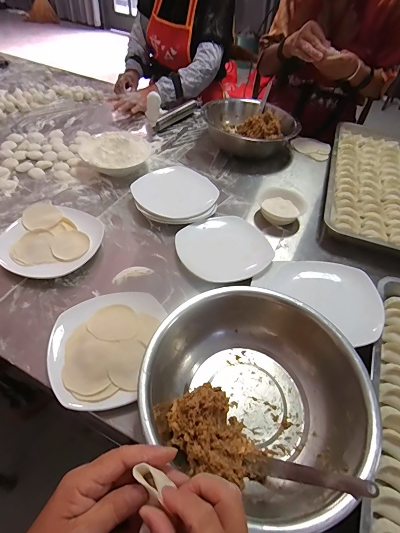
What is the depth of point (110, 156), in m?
0.74
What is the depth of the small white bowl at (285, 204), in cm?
68.9
